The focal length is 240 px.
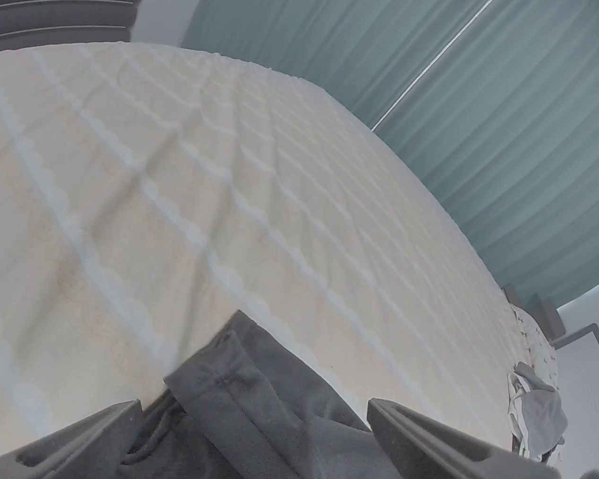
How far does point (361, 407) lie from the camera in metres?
0.178

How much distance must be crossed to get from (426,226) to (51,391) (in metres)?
0.775

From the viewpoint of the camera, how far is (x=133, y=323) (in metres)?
0.116

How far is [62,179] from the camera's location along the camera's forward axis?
5.33 inches

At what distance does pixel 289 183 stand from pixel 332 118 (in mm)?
585

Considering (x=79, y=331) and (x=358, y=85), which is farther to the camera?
(x=358, y=85)

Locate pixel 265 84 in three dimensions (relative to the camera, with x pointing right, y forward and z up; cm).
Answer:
(-7.8, 62.2, 42.5)

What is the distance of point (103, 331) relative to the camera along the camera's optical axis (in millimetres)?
101

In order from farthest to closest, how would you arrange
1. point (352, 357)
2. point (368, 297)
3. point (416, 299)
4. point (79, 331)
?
point (416, 299) > point (368, 297) > point (352, 357) > point (79, 331)

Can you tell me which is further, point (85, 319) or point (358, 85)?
point (358, 85)

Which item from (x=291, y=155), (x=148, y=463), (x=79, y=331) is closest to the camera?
(x=148, y=463)

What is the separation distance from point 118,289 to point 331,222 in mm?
259

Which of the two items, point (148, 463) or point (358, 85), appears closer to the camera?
point (148, 463)

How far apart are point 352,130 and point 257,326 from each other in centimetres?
84.8

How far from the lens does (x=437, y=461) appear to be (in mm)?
46

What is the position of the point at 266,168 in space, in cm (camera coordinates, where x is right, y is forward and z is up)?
(-4.0, 30.9, 9.0)

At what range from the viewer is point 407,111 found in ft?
4.400

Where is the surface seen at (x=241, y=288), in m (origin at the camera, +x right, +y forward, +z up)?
(-0.044, 0.180, -0.037)

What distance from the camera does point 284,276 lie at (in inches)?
8.47

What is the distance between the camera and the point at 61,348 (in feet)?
0.262

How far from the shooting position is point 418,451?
0.177 ft

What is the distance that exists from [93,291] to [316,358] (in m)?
0.168

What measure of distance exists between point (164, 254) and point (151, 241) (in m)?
0.014
